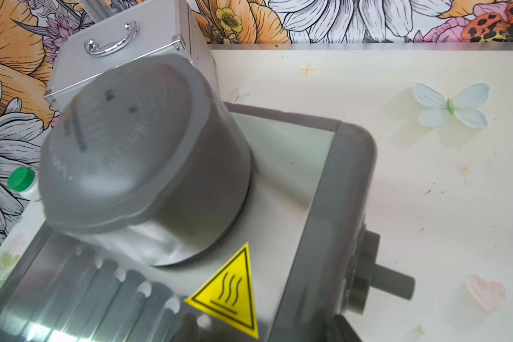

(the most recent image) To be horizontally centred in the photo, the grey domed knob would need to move right.
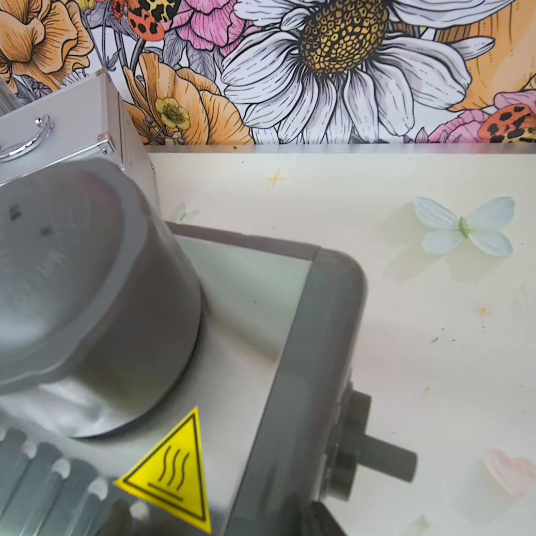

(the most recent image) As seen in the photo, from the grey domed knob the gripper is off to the right.
